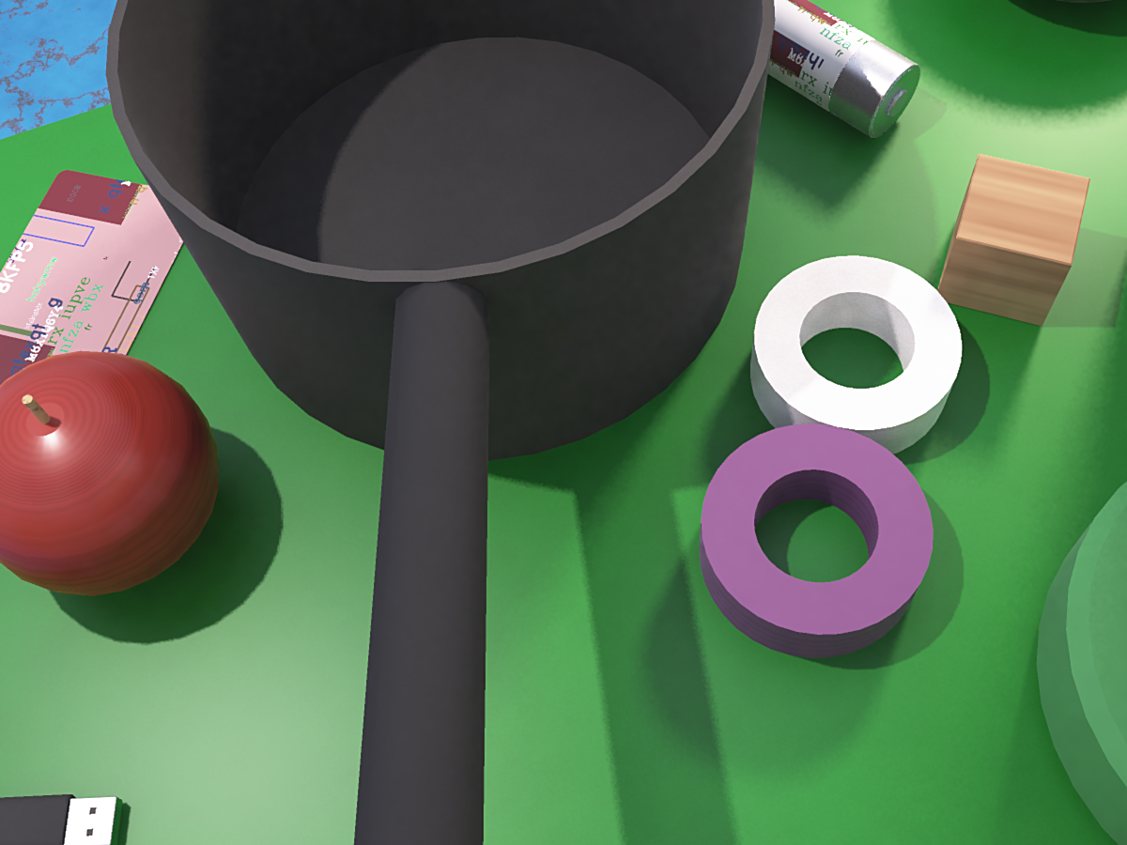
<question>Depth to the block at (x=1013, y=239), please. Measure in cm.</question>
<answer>35.4 cm</answer>
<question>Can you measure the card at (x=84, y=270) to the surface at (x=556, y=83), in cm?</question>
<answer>16.6 cm</answer>
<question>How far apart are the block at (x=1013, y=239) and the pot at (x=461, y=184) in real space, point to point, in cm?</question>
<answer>17.0 cm</answer>
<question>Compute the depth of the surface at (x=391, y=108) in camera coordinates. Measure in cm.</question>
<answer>42.9 cm</answer>
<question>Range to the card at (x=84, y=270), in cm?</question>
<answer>40.9 cm</answer>
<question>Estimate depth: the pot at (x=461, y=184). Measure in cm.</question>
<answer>41.1 cm</answer>
